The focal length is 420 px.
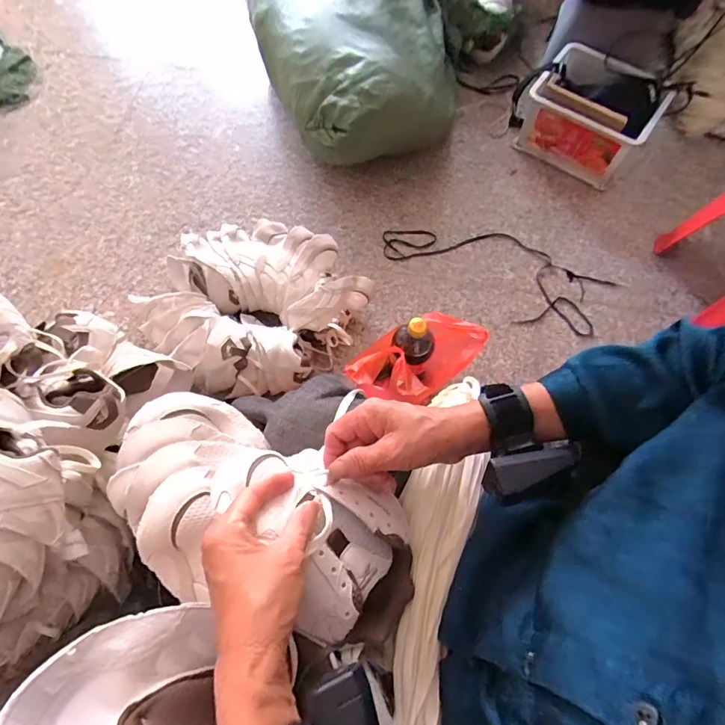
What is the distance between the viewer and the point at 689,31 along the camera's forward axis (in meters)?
1.337

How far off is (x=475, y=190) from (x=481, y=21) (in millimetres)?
495

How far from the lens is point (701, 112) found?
1.127 m

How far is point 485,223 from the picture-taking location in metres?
1.049

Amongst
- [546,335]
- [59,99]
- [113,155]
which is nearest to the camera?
[546,335]

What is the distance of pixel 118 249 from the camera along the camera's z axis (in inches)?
40.89

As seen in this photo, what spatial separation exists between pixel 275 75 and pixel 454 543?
1.103 meters

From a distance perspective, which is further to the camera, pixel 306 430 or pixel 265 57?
pixel 265 57

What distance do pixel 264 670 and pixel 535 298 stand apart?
933mm

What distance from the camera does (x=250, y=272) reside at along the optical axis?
850 millimetres

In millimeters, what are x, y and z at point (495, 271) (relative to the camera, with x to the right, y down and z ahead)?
(324, -221, 1008)

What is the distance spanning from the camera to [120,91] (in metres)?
1.259

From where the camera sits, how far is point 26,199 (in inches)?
40.95

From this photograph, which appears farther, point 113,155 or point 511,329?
point 113,155

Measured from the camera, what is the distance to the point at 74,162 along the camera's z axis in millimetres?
1105

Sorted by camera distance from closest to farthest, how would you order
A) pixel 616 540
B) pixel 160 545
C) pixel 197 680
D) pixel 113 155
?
pixel 616 540
pixel 197 680
pixel 160 545
pixel 113 155

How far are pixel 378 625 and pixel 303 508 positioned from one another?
12.8 centimetres

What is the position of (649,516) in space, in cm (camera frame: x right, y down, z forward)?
(16.8, 9.1, 24.4)

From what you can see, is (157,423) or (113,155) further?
(113,155)

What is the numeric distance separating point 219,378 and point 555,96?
101.2 centimetres

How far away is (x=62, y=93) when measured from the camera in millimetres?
1212

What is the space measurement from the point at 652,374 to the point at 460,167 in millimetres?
970

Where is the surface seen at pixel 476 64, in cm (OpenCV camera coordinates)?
(33.1, -86.5, 120.5)
